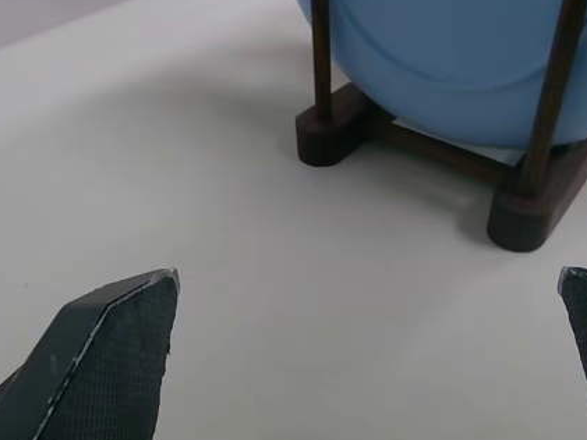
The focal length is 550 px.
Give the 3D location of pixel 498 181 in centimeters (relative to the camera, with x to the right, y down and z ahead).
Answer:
(8.7, -1.6, 23.2)

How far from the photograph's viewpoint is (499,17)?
0.615 feet

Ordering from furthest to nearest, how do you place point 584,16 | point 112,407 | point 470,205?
point 470,205 > point 584,16 > point 112,407

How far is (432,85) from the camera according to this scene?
22.2 centimetres

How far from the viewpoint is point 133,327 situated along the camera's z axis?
8.1 centimetres

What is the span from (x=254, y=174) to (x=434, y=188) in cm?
8.2

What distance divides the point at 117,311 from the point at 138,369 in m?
0.011

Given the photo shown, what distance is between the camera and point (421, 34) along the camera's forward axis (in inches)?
8.33

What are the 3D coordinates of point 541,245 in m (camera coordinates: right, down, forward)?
(0.096, 0.010, 0.209)

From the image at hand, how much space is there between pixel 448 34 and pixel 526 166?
0.187 feet

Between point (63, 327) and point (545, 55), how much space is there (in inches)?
6.90

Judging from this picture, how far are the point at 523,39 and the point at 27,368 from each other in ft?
0.595

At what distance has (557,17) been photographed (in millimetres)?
175

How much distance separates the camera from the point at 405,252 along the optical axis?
0.695 feet

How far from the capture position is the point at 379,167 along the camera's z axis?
0.258 metres

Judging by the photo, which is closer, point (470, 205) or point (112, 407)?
point (112, 407)

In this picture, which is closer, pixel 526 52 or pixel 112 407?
pixel 112 407

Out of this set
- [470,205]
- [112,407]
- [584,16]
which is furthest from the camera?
[470,205]

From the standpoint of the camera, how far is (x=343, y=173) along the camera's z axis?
0.255 meters

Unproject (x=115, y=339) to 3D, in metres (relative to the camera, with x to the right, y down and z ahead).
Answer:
(-0.024, 0.016, 0.075)

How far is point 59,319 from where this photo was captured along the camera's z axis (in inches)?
2.88
